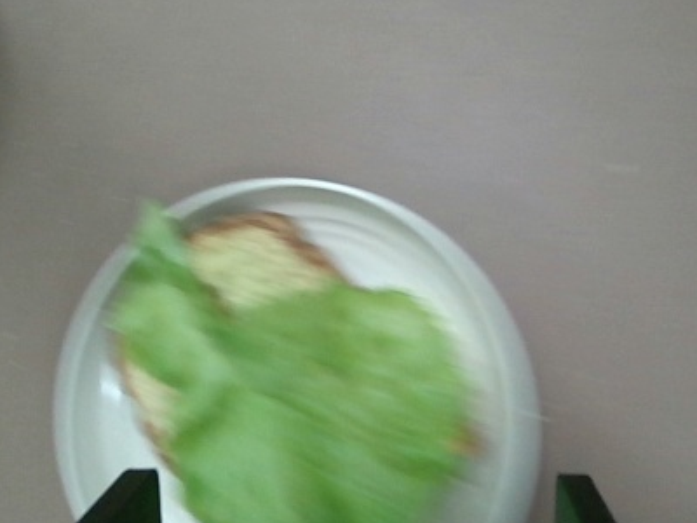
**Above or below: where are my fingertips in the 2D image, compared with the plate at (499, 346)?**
below

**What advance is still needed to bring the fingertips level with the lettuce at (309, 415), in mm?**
98 mm

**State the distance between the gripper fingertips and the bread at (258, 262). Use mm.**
141 mm

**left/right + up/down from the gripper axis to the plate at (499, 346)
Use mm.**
49 mm to the right, then 6 mm up

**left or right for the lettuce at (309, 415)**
left

